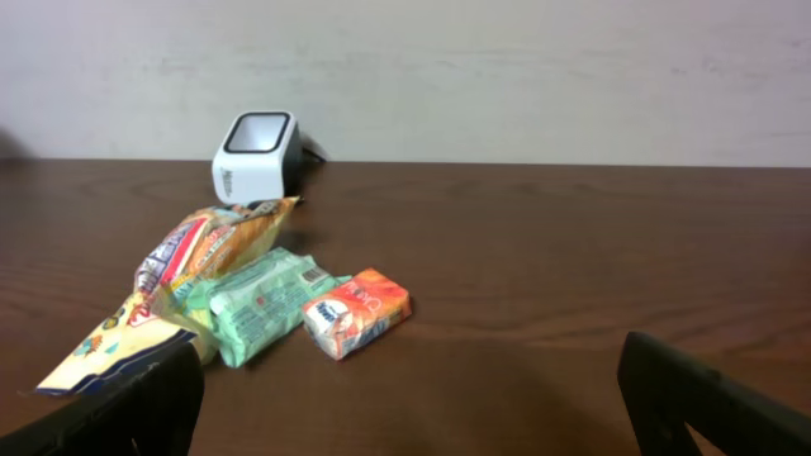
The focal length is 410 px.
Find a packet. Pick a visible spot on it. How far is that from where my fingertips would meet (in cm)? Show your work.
Where the fingertips would meet: at (400, 377), depth ≈ 9.5 cm
Packet: at (350, 316), depth ≈ 30.0 cm
Forward = object depth − fingertip depth = 30.0 − 9.5 = 20.5 cm
Right of the fingertips ≈ -3.7 cm
Down from the fingertips ≈ 3.1 cm
Straight-line distance = √(forward² + right² + down²) = √(20.5² + (-3.7)² + 3.1²) = 21.1 cm
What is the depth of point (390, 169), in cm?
59.1
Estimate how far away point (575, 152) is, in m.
0.586
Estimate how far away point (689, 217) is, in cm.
45.8
